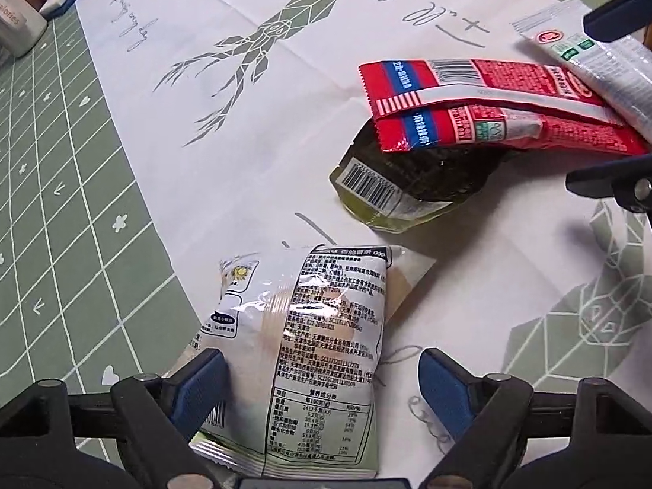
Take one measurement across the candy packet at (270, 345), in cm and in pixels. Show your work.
Actual size ~ 6.5 cm
Endpoints: (201, 327), (373, 374)
Apparent size = sqrt((373 - 201)**2 + (374 - 327)**2) = 178 px
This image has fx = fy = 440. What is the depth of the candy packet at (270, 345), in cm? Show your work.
Distance = focal length * actual size / apparent size = 440 * 6.5 / 178 = 16.1 cm
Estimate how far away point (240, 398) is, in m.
0.15
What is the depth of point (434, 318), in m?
0.18
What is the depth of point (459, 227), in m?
0.19
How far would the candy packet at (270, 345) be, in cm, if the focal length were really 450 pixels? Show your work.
Distance = focal length * actual size / apparent size = 450 * 6.5 / 178 = 16.4 cm
